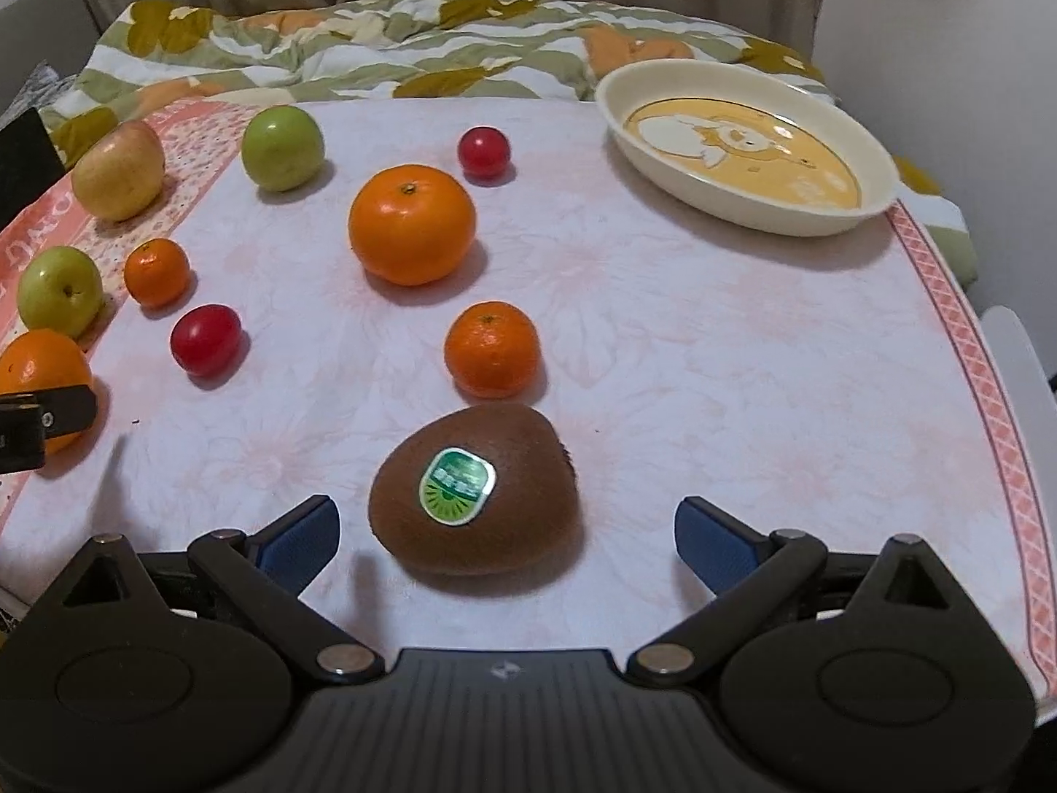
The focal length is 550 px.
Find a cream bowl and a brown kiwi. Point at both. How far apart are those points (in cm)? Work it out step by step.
Cream bowl: at (744, 157), depth ≈ 30.9 cm
Brown kiwi: at (473, 488), depth ≈ 14.4 cm
Offset in the image plane ≈ 23.7 cm
Depth offset = 30.9 - 14.4 = 16.5 cm
Total distance = √(offset in the image plane² + depth offset²) = √(23.7² + 16.5²) = 28.9 cm
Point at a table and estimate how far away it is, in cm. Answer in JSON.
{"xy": [751, 375], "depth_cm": 21.3}
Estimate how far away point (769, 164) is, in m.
0.306
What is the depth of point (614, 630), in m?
0.154
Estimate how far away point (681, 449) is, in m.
0.193
